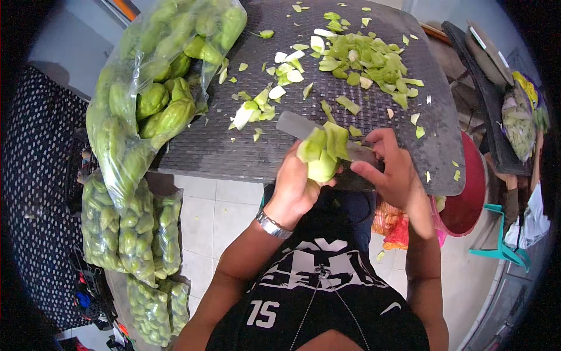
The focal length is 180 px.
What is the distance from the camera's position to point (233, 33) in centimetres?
37.5

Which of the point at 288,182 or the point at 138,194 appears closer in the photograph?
the point at 288,182

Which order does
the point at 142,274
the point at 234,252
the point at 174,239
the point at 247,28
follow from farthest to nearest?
1. the point at 174,239
2. the point at 142,274
3. the point at 247,28
4. the point at 234,252

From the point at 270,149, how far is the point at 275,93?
0.14 metres

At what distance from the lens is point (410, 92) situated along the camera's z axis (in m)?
0.33

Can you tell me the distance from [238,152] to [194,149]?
0.384 ft

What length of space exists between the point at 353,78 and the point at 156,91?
1.468ft

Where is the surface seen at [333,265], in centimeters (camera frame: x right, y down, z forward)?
(10.4, 17.3, 30.3)

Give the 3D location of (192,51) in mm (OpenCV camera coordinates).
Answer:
(-232, -327, 358)

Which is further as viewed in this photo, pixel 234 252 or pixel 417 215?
pixel 234 252

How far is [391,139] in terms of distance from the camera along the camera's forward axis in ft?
0.76

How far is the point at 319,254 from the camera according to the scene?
350 millimetres

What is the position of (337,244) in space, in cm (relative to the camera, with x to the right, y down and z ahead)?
(12.4, 14.8, 35.0)

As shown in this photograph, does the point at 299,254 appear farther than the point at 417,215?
Yes

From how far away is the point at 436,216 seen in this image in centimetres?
43.4

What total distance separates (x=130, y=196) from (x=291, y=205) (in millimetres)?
351

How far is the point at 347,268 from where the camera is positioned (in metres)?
0.28

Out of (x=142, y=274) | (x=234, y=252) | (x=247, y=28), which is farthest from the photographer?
(x=142, y=274)

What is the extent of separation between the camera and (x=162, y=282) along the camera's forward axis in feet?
2.98

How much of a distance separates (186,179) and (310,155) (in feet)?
3.69

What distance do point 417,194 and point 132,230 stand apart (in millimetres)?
1132

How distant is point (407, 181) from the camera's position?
0.22 m

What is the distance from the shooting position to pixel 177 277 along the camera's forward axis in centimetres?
98.1
